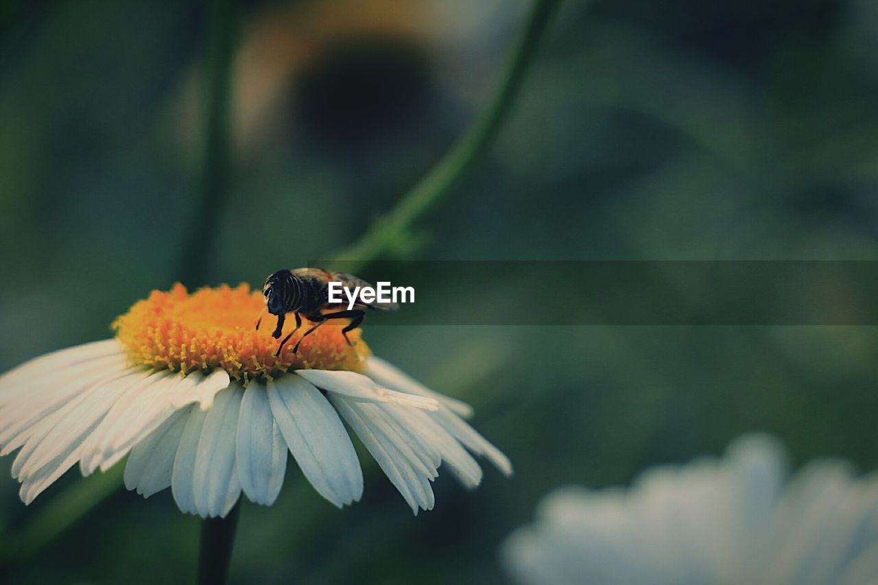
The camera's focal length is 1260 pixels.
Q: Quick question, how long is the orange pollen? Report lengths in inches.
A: The actual length of the orange pollen is close to 0.7 inches.
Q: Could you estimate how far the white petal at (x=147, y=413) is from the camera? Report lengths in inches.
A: Seen from the camera, the white petal at (x=147, y=413) lies at a depth of 3.2 inches.
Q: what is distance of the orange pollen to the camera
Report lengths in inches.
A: In camera coordinates, the orange pollen has a depth of 3.6 inches.
